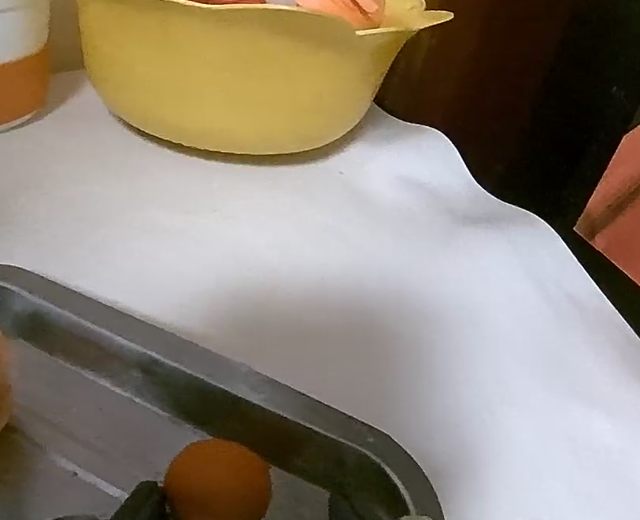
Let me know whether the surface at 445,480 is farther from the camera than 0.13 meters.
Yes.
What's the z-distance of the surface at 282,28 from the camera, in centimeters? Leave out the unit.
24.0
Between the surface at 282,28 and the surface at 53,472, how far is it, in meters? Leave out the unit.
0.196
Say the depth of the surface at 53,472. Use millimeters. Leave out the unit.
158
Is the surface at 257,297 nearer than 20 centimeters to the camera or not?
No.
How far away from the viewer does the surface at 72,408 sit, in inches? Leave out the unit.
7.0
